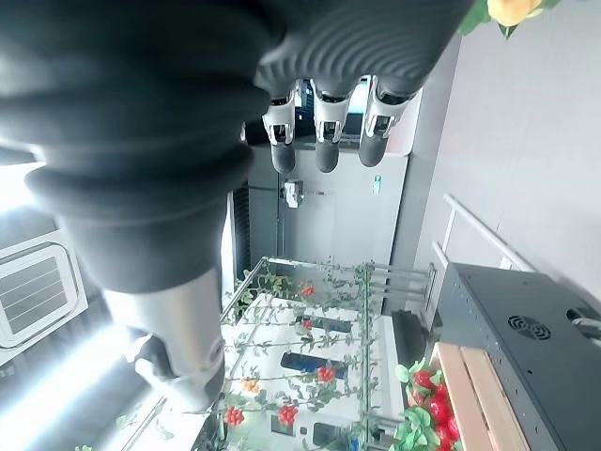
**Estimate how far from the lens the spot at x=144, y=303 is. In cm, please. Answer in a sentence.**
I'd estimate 6.8 cm.

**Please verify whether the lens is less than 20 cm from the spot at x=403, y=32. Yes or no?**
yes

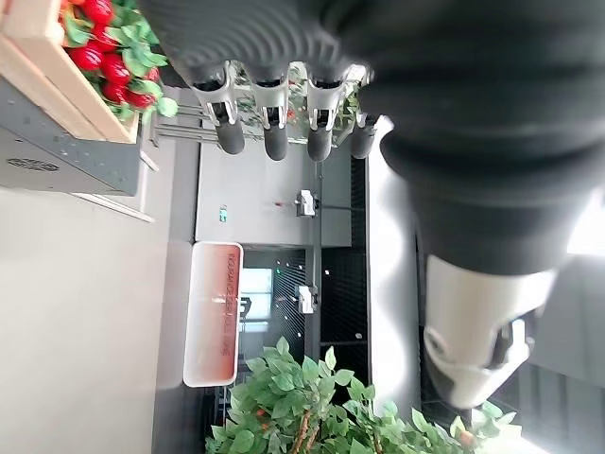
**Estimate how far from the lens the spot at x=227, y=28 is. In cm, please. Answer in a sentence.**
I'd estimate 6.7 cm.

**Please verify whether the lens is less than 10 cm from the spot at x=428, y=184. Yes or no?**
yes

